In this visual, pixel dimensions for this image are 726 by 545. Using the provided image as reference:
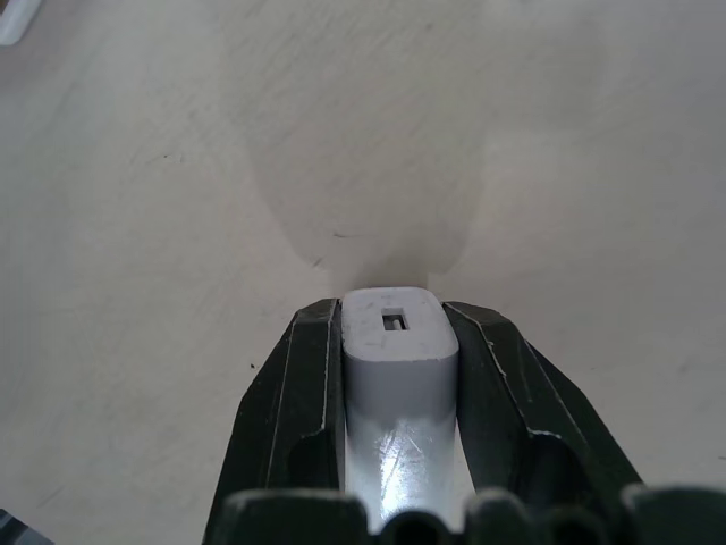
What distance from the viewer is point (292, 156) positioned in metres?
0.101

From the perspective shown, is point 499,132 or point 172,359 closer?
point 499,132

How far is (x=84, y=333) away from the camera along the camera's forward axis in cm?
12.5

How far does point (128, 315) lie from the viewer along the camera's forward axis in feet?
0.398

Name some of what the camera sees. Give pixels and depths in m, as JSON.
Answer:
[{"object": "white charger", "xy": [391, 329], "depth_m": 0.090}]

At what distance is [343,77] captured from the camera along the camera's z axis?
93 millimetres

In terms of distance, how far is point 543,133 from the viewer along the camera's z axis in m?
0.094

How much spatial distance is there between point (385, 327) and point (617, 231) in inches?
2.28

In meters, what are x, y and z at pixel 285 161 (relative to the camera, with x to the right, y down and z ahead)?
(-0.016, -0.025, 0.101)

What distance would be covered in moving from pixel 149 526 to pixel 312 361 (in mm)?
134

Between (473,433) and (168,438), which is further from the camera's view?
(168,438)

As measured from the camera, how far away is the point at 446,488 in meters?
0.091

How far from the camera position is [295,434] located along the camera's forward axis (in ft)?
0.196

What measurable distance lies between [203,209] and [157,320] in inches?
1.43

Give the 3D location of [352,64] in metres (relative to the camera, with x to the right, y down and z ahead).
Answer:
(-0.001, -0.043, 0.092)

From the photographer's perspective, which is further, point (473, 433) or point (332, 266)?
point (332, 266)

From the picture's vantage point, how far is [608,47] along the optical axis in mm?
87
